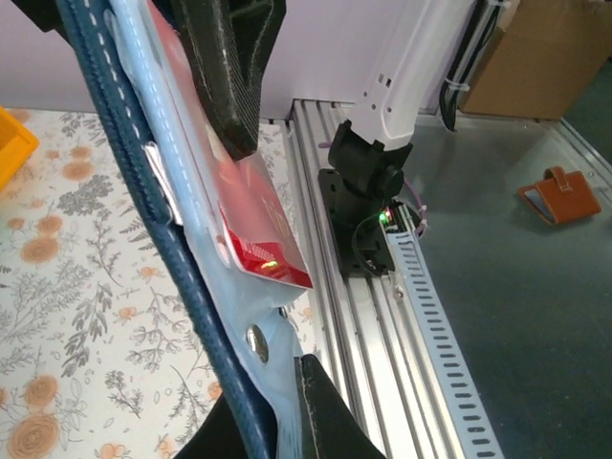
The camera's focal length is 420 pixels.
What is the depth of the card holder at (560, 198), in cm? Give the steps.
True size ≈ 8.5 cm
Opposite edges: (545, 173), (571, 221)
Size in the image = √((571 − 545)² + (221 − 173)²) = 55 px
Depth = focal length × true size ÷ size in the image = 420 × 8.5 ÷ 55 = 64.9 cm
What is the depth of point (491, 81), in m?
0.778
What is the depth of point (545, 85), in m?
0.795
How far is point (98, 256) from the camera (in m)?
0.490
